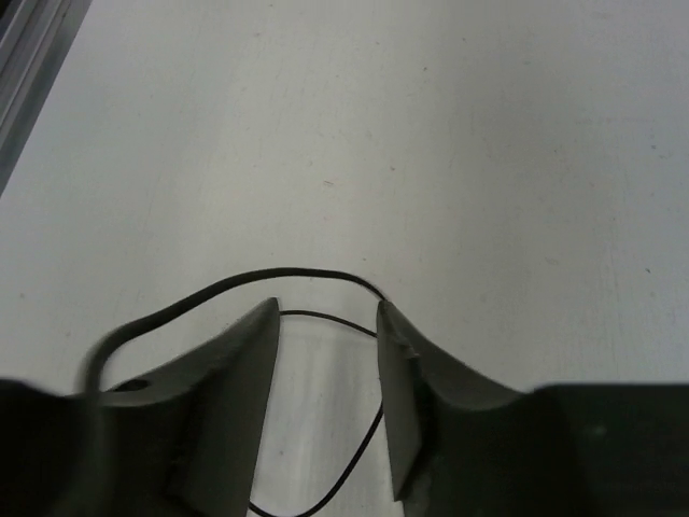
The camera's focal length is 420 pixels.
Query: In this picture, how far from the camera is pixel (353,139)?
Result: 29.1 cm
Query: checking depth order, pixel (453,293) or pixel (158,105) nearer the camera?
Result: pixel (453,293)
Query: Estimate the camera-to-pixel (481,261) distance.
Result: 26.2 cm
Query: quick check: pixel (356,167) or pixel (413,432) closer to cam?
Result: pixel (413,432)
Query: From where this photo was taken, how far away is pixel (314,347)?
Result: 23.8 cm
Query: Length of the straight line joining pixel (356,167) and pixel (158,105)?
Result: 14.7 cm
